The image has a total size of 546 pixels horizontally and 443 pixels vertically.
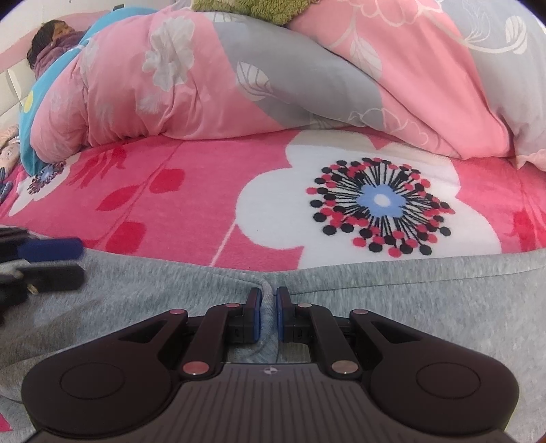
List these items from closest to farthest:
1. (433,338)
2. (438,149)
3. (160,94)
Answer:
(433,338) < (438,149) < (160,94)

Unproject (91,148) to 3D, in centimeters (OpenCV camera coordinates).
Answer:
(-34.8, -16.5, 38.5)

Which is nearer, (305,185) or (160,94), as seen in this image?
(305,185)

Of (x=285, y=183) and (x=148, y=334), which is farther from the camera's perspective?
(x=285, y=183)

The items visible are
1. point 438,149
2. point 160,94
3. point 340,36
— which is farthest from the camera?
point 160,94

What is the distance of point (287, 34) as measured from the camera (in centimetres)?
20.8

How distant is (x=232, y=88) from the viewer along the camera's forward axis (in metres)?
0.250

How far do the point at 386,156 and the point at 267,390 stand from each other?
0.266m

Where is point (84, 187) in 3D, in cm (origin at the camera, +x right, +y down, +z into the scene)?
(-28.3, -6.9, 30.8)

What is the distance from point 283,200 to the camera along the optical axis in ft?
0.745

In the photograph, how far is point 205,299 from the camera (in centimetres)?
14.7

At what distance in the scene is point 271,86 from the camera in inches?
9.29

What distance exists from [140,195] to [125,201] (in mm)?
21

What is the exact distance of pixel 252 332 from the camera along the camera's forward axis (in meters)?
0.093

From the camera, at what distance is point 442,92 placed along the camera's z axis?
18.2cm

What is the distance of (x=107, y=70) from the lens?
0.838 ft

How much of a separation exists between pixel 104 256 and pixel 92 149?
0.344 meters

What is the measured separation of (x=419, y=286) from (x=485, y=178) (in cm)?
19.4

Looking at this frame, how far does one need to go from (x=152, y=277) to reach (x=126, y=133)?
0.304 meters

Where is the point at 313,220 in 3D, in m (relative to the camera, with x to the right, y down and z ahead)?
(0.035, -0.010, 0.205)

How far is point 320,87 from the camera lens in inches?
8.82

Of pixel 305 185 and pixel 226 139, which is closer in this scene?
pixel 305 185

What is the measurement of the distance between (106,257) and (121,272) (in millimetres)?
25
